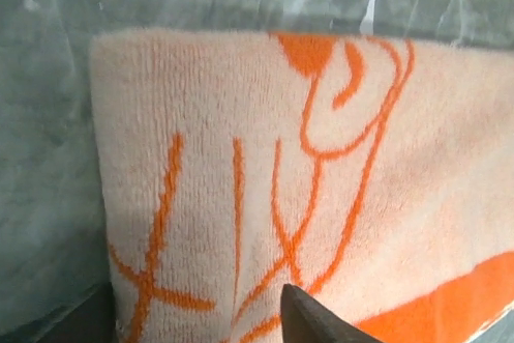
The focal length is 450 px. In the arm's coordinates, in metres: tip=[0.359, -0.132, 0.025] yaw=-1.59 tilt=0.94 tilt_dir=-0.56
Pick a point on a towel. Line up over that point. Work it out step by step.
Towel: pixel (355, 168)
Going straight down, the gripper lands at: (194, 291)
Error right in the image ≈ 0.078 m
Error up in the image ≈ 0.043 m
Image right, in the arm's axes = (cos(yaw), sin(yaw)) = (cos(-1.59), sin(-1.59)) = (-0.019, -1.000)
Image up, in the arm's axes = (-sin(yaw), cos(yaw)) = (1.000, -0.019)
Move = error right * image right + error up * image up = 0.078 * (-0.019, -1.000) + 0.043 * (1.000, -0.019) = (0.042, -0.079) m
New position = tip + move = (0.359, -0.132) + (0.042, -0.079) = (0.401, -0.211) m
Distance to move = sqrt(0.042^2 + (-0.079)^2) = 0.089 m
Lined up before the move (within 0.02 m)? 0.089 >= 0.02, so no
